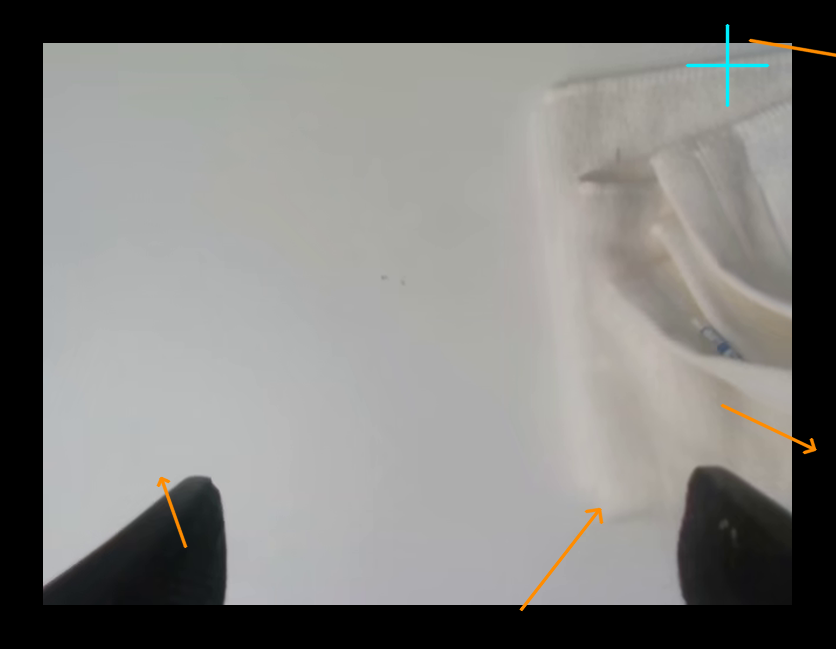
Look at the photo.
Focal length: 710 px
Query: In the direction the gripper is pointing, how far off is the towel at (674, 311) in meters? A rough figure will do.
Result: 0.17 m.
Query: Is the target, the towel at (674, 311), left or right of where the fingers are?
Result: Right.
